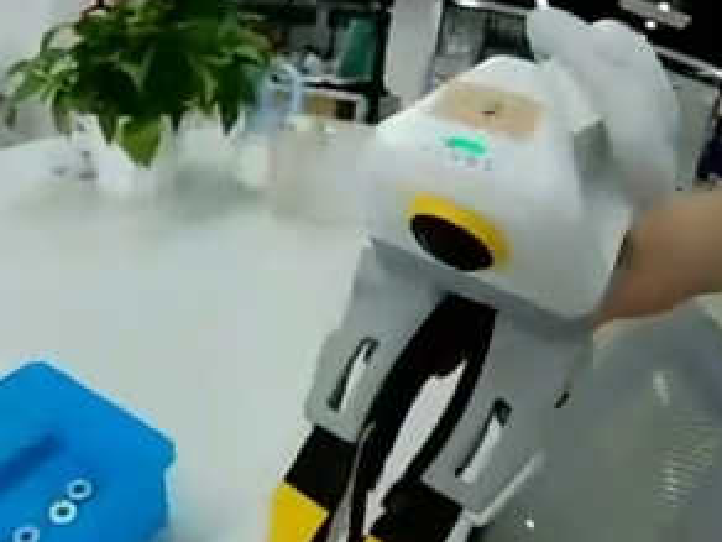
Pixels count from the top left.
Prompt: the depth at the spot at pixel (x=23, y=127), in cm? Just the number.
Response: 242.7

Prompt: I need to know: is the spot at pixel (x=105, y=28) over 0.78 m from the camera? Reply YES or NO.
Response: NO

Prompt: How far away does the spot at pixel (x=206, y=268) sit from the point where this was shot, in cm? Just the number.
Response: 54.4

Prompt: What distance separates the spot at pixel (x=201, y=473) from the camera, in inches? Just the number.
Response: 11.2

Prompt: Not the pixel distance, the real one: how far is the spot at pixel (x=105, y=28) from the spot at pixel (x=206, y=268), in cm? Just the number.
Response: 39.2

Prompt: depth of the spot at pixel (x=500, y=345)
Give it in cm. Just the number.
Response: 15.5

